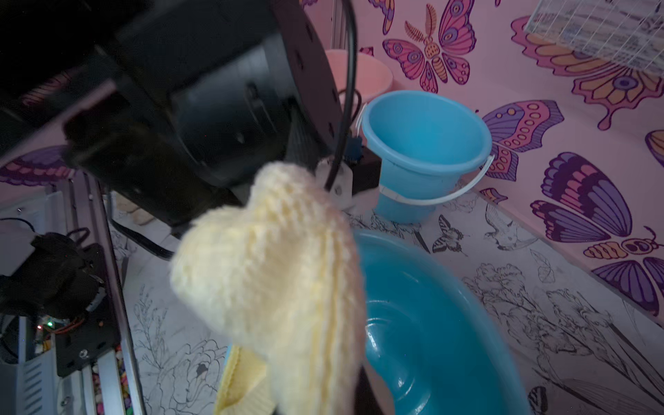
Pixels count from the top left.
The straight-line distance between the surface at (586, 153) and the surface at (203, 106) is 59.8 cm.
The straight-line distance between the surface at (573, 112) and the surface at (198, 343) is 71.5 cm.
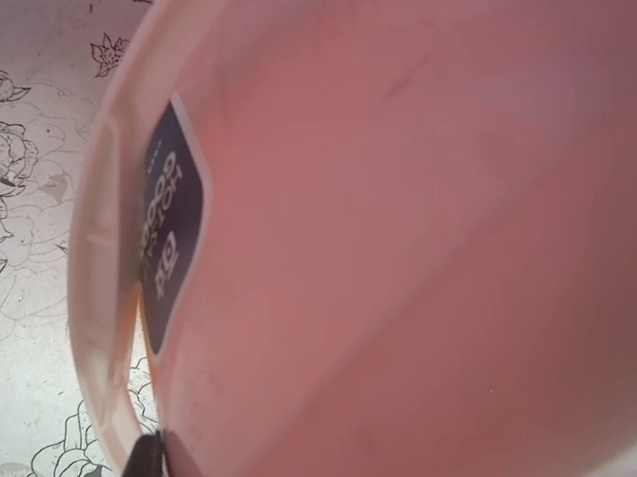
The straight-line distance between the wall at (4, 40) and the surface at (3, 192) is 6.4 cm.
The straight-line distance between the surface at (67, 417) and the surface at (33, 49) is 17.4 cm.
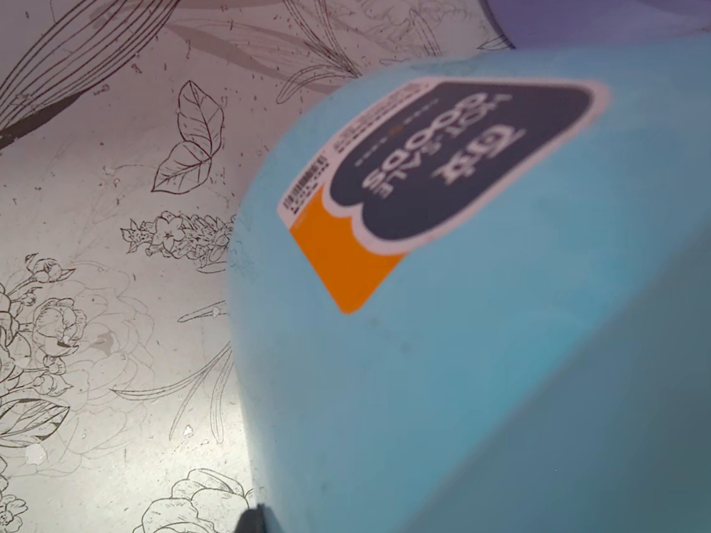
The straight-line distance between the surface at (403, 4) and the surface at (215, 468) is 32.9 cm.
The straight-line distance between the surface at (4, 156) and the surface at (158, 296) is 10.7 cm.
